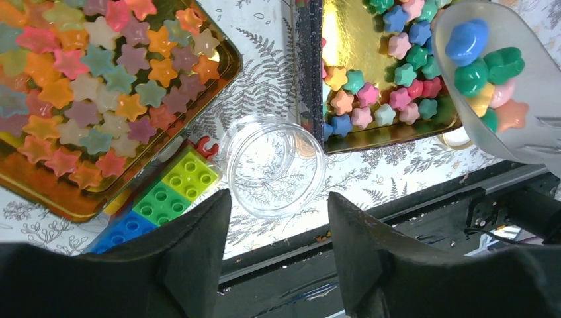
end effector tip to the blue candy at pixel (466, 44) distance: 0.126 m
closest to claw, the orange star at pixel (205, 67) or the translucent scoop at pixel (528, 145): The orange star
